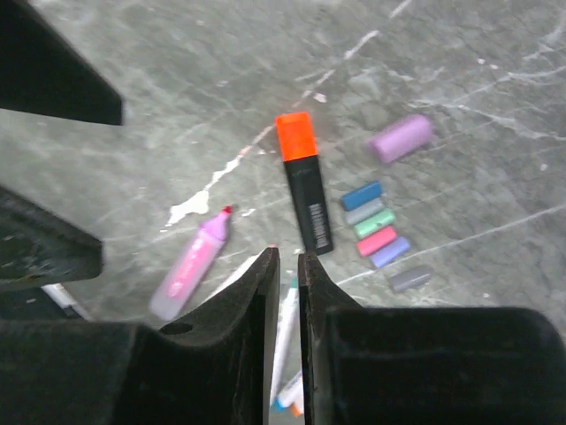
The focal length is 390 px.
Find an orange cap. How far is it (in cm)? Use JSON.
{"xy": [298, 148], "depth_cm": 27.8}
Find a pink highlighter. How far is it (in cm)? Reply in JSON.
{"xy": [180, 281], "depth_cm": 29.3}
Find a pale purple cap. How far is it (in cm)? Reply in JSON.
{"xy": [408, 135], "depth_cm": 27.4}
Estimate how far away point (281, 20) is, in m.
0.283
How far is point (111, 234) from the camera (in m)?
0.305
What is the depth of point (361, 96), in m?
0.288
